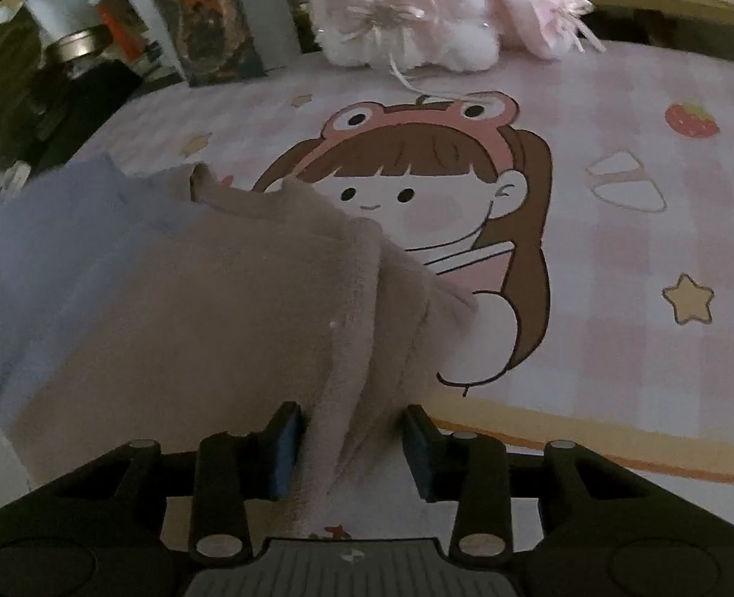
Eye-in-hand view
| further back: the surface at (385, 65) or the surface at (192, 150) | surface at (192, 150) |
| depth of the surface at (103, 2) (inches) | 18.6 |
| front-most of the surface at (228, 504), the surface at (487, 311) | surface at (228, 504) |
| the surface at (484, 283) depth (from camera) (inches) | 7.6 |
